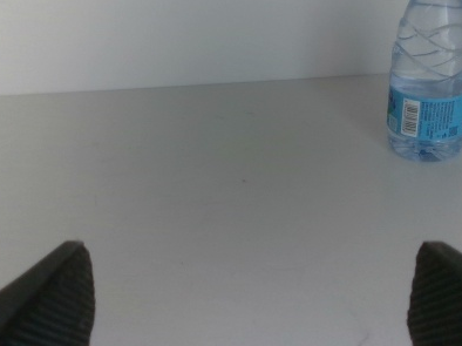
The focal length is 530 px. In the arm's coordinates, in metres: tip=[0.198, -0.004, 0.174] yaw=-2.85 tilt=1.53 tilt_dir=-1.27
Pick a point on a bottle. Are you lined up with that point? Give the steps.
Bottle: at (433, 65)
Where the gripper would land if it went straight down: below the picture
Gap right in the picture ≈ 0.146 m
Gap up in the picture ≈ 0.301 m
Picture right, in the arm's axes = (cos(yaw), sin(yaw)) = (cos(-2.85), sin(-2.85)) = (-0.958, -0.287)
Picture up, in the arm's axes = (-sin(yaw), cos(yaw)) = (0.287, -0.958)
Move = gap right * picture right + gap up * picture up = 0.146 * (-0.958, -0.287) + 0.301 * (0.287, -0.958) = (-0.053, -0.330) m
Goal = tip + move = (0.198, -0.004) + (-0.053, -0.330) = (0.145, -0.334) m
Length of the move = sqrt((-0.053)^2 + (-0.330)^2) = 0.334 m
Lined up (within 0.02 m)? 0.334 >= 0.02, so no
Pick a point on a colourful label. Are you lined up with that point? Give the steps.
Colourful label: at (428, 119)
Where the gripper would land if it went straight down: below the picture
Gap right in the picture ≈ 0.143 m
Gap up in the picture ≈ 0.298 m
Picture right, in the arm's axes = (cos(yaw), sin(yaw)) = (cos(-2.85), sin(-2.85)) = (-0.958, -0.287)
Picture up, in the arm's axes = (-sin(yaw), cos(yaw)) = (0.287, -0.958)
Move = gap right * picture right + gap up * picture up = 0.143 * (-0.958, -0.287) + 0.298 * (0.287, -0.958) = (-0.051, -0.327) m
Goal = tip + move = (0.198, -0.004) + (-0.051, -0.327) = (0.147, -0.331) m
Length of the move = sqrt((-0.051)^2 + (-0.327)^2) = 0.331 m
Lined up (within 0.02 m)? 0.331 >= 0.02, so no
